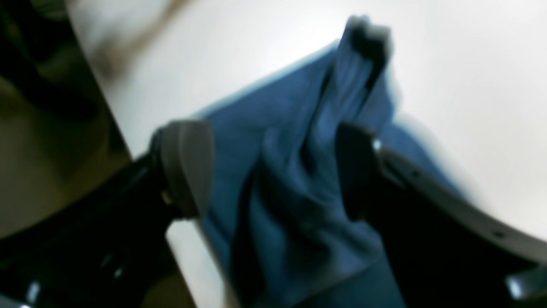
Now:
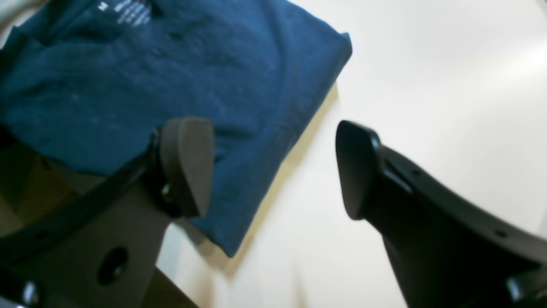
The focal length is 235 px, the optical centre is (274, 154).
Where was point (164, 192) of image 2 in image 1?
on the gripper
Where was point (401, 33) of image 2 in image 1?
[514, 162]
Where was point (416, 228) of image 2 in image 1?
on the gripper
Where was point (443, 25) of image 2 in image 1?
out of view
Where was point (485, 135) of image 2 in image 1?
out of view
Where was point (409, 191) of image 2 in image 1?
on the gripper
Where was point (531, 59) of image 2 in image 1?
out of view
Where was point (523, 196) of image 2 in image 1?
out of view
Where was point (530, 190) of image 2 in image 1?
out of view
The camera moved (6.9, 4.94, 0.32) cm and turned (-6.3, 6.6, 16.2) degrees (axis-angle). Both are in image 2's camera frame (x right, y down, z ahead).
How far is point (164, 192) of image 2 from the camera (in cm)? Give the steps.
Match in image 1: it moves with the camera, so can't triangulate
Depth ≈ 8.1 cm
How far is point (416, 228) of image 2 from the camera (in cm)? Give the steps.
Match in image 1: it moves with the camera, so can't triangulate
Depth ≈ 6.4 cm
